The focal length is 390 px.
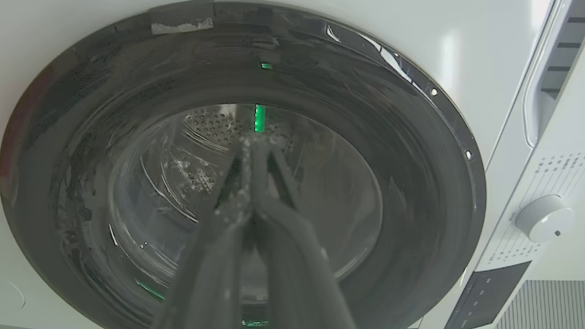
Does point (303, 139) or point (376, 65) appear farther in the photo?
point (303, 139)

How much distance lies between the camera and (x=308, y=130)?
0.407 m

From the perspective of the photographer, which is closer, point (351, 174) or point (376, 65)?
point (376, 65)

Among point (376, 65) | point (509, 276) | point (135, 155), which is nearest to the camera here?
point (376, 65)

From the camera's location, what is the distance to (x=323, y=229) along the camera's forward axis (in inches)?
19.05

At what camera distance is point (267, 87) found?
0.328 meters

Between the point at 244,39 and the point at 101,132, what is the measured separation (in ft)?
0.551

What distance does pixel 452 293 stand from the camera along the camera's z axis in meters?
0.547

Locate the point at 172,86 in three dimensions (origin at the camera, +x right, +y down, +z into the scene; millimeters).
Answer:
(-103, -67, 326)

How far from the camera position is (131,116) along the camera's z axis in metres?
0.348

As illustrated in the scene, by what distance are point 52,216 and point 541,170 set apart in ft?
1.694

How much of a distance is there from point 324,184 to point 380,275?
0.409 feet

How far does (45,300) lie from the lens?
0.587 m

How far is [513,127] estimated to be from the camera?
1.263ft

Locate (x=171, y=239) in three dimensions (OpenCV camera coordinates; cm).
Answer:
(-15.6, 9.6, 50.4)

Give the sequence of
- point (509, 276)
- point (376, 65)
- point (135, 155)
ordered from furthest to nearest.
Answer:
point (509, 276), point (135, 155), point (376, 65)

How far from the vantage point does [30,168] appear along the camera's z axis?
36.1 centimetres

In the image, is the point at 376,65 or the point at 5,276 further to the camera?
the point at 5,276

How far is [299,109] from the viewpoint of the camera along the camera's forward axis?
0.347 metres

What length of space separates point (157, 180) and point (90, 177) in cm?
8.5

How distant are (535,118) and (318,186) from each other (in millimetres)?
224

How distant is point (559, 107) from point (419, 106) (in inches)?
5.99

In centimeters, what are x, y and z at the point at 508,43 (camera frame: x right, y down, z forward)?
(17.8, -10.1, 32.7)
